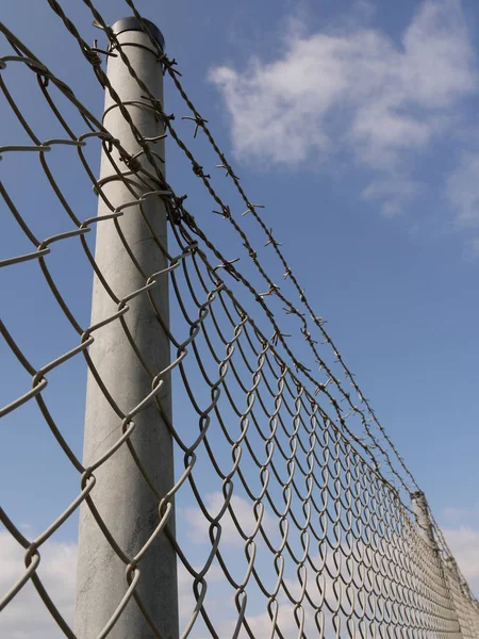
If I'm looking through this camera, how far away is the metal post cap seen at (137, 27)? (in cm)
The metal post cap seen at (137, 27) sits about 110.1 cm away.

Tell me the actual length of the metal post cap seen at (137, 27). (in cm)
I make the metal post cap seen at (137, 27) about 6.3 cm.

